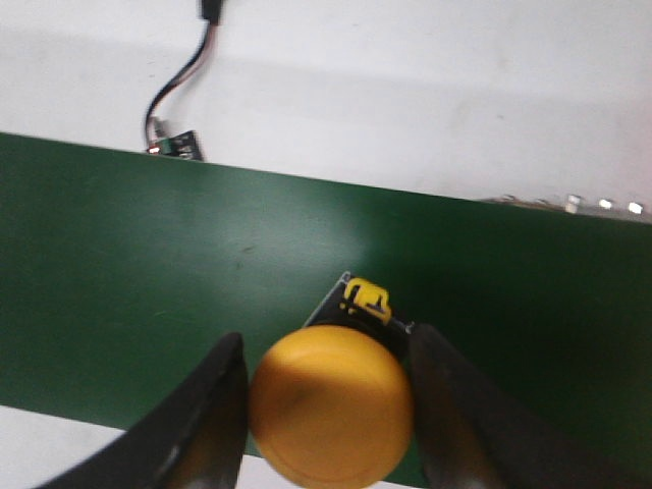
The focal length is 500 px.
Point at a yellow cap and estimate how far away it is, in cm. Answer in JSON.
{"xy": [331, 394], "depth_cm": 10.1}
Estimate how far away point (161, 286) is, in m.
0.267
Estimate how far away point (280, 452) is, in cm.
9.0
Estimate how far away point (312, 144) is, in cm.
32.4
